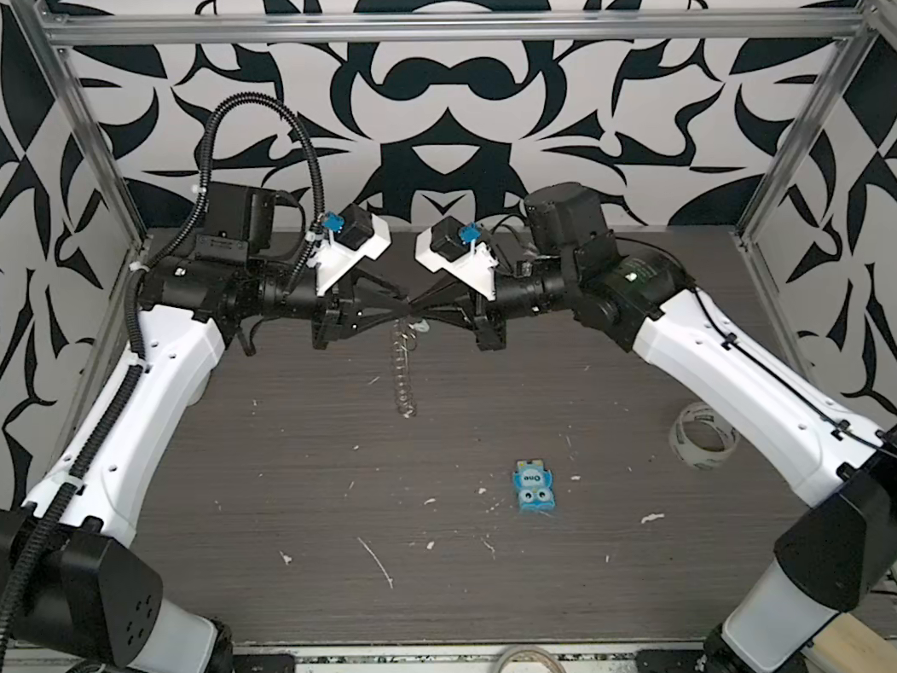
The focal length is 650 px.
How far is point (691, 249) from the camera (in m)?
1.23
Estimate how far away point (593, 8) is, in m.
0.95
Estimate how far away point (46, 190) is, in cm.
98.7
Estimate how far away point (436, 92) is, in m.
1.05
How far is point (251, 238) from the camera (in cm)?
60.9
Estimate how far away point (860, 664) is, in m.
0.74
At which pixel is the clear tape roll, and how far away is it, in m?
(564, 671), 0.762 m
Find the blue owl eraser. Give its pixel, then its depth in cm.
(535, 485), 89.9 cm
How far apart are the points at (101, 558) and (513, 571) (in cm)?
58.2
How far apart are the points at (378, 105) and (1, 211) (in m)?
0.57
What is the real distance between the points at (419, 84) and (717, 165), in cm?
56.4
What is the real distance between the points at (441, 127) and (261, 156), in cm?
32.0
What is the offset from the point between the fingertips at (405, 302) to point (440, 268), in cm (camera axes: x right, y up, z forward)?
3.5, 3.3, -8.0
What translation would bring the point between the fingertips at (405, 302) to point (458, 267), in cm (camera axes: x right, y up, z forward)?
5.2, 3.4, -8.2
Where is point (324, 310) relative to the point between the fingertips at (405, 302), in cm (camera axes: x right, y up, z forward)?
-7.5, -0.7, -8.6
